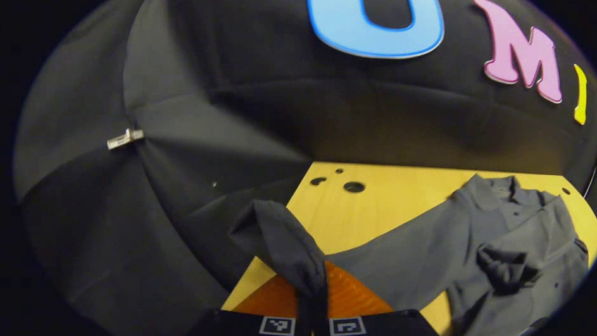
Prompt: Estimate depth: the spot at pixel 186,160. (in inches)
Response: Approximately 19.1in.

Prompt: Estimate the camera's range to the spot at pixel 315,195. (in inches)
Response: 18.4in from the camera.

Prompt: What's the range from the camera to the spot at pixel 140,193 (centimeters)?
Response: 39.4cm.

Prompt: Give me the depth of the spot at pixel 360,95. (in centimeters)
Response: It's roughly 41.3cm from the lens.

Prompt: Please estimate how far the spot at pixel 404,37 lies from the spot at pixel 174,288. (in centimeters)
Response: 92.5cm or so.

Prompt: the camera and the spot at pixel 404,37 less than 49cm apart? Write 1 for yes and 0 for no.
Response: 1

